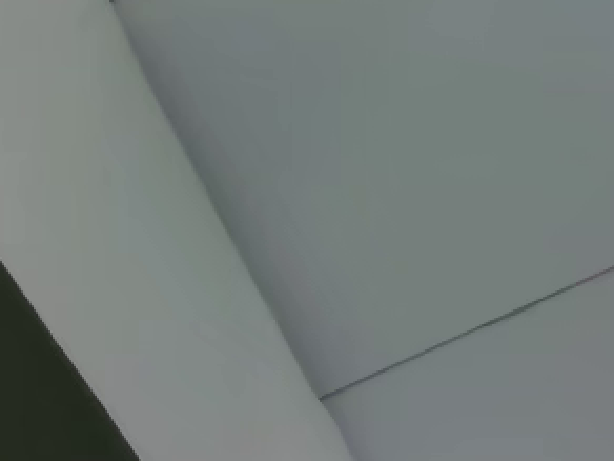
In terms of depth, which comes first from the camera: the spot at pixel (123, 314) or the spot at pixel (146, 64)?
The nearer one is the spot at pixel (123, 314).

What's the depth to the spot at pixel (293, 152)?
I'd say 1033 mm.

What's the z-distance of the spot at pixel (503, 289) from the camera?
Roughly 1082 mm.

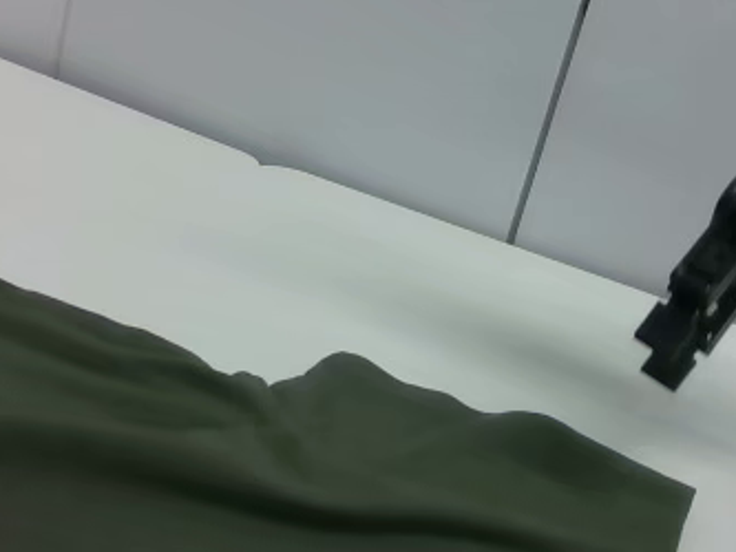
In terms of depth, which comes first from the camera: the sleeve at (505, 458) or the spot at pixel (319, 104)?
The nearer one is the sleeve at (505, 458).

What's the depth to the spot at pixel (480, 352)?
I'd say 701 mm.

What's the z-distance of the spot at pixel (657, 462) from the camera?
Roughly 624 mm.

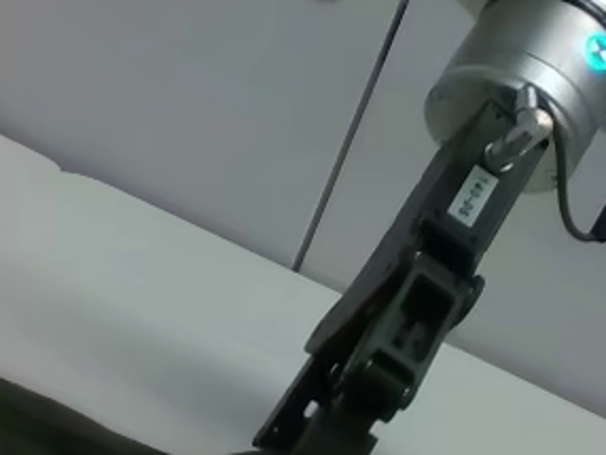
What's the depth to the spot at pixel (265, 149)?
I'd say 891 mm.

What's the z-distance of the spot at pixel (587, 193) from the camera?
Roughly 833 mm.

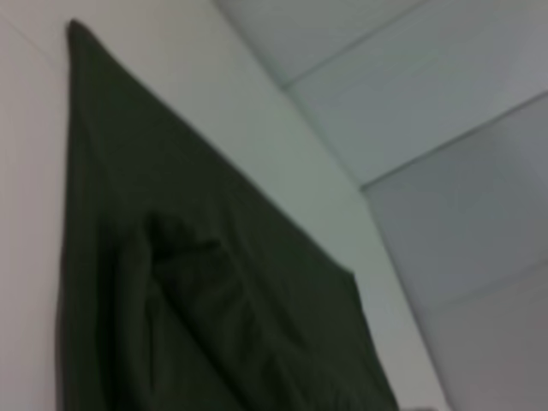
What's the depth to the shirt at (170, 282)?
I'd say 338 mm.

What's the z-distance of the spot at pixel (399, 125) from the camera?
Roughly 1183 mm.

